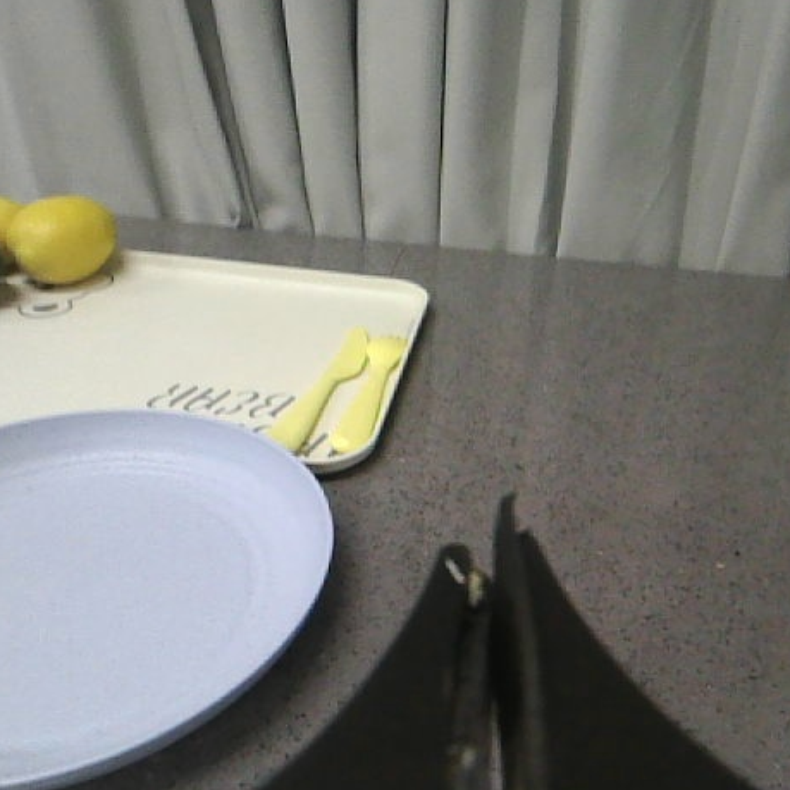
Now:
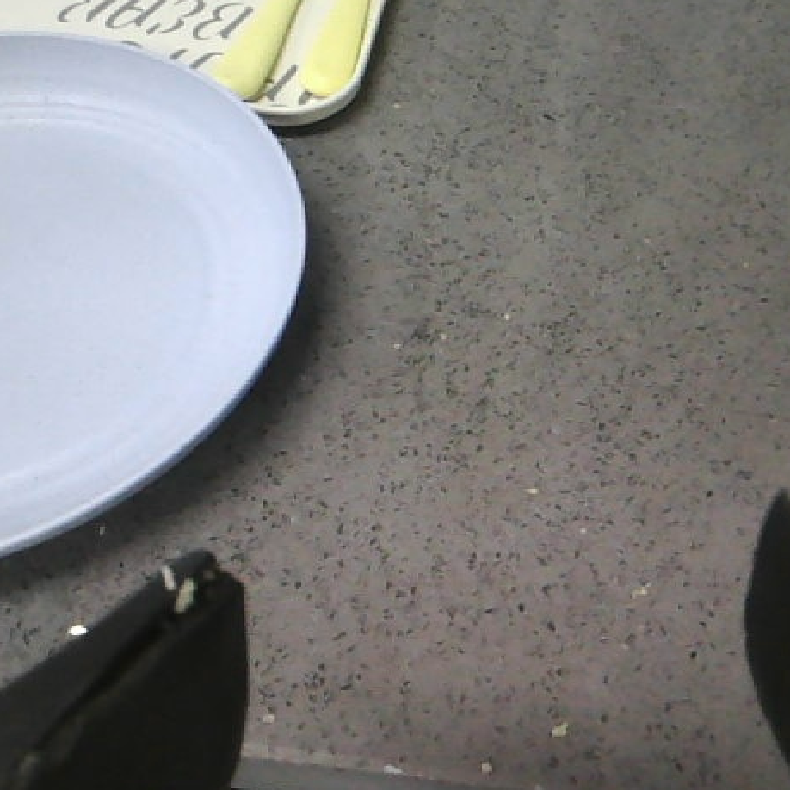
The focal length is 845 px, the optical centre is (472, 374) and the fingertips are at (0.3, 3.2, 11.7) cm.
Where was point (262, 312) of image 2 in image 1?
[292, 603]
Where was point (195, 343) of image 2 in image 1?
[237, 627]
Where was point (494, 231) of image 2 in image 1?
[478, 545]
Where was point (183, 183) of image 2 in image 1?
[236, 513]
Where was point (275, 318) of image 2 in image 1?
[302, 607]
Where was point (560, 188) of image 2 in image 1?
[529, 515]
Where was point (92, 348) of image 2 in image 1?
[154, 632]
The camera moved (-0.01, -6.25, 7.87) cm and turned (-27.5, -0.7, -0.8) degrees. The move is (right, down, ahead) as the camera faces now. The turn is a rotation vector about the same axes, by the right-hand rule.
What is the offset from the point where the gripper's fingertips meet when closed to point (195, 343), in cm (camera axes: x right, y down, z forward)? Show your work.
Match in image 1: (237, 627)
Lens distortion: small
Without the rotation = (237, 627) rotated by (27.5, 0.7, 0.8) degrees = (253, 209)
Disparity in y = 209 − 343 = -134 px
Pixels from centre = 209 − 374 = -165 px
Depth = (focal length × move down − pixels from centre × move ahead) / disparity = (845 × (-6.25) − (-165) × 7.87) / (-134) = (-5281.25 − (-1298.55)) / (-134) = -3982.7 / (-134) = 29.7 cm
Right of the camera = (x − centre x) × depth / focal length = (195 − 472) × 29.7 / 845 = -9.7 cm
Down from the camera = (y − centre y) × depth / focal length = (343 − 374) × 29.7 / 845 = -1.1 cm
Offset = (right, down, depth) − fingertips = (-9.7, -1.1, 29.7) − (0.3, 3.2, 11.7) = (-10.0, -4.3, 18.0) cm
Between the fingers? no
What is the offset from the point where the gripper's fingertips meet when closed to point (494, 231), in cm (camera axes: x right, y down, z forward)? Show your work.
Match in image 1: (478, 545)
Lens distortion: small
Without the rotation = (478, 545) rotated by (27.5, 0.7, 0.8) degrees = (489, 131)
Disparity in y = 131 − 231 = -100 px
Pixels from centre = 131 − 374 = -243 px
Depth = (focal length × move down − pixels from centre × move ahead) / disparity = (845 × (-6.25) − (-243) × 7.87) / (-100) = (-5281.25 − (-1912.41)) / (-100) = -3368.84 / (-100) = 33.7 cm
Right of the camera = (x − centre x) × depth / focal length = (494 − 472) × 33.7 / 845 = 0.9 cm
Down from the camera = (y − centre y) × depth / focal length = (231 − 374) × 33.7 / 845 = -5.7 cm
Offset = (right, down, depth) − fingertips = (0.9, -5.7, 33.7) − (0.3, 3.2, 11.7) = (0.6, -8.9, 22.0) cm
Between the fingers? no
